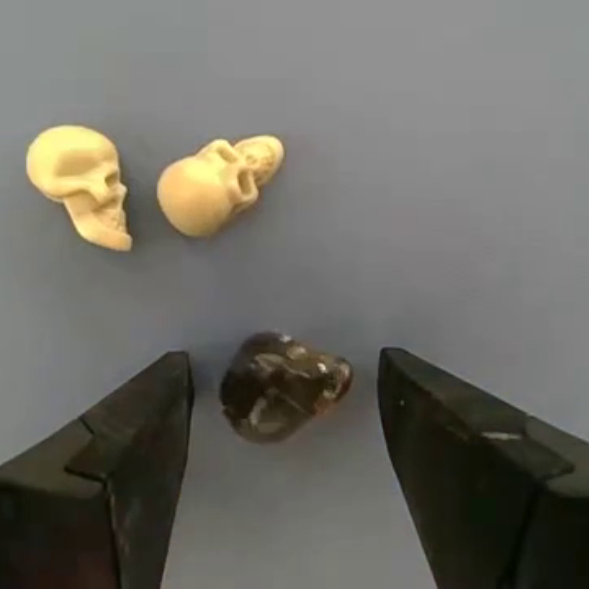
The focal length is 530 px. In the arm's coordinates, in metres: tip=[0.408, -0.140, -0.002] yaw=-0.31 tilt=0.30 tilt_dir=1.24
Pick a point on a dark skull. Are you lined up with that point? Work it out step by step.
Dark skull: pixel (283, 388)
Going straight down, the gripper lands at: (282, 382)
Offset right in the image ≈ -0.001 m
Offset up in the image ≈ 0.001 m
Image right, in the arm's axes = (cos(yaw), sin(yaw)) = (cos(-0.31), sin(-0.31)) = (0.952, -0.305)
Image up, in the arm's axes = (-sin(yaw), cos(yaw)) = (0.305, 0.952)
Move = offset right · image right + offset up · image up = -0.001 · (0.952, -0.305) + 0.001 · (0.305, 0.952) = (-0.001, 0.001) m
Goal = tip + move = (0.408, -0.140) + (-0.001, 0.001) = (0.407, -0.139) m
Length of the move = √((-0.001)² + 0.001²) = 0.001 m
Lined up (within 0.02 m)? 0.001 < 0.02, so yes
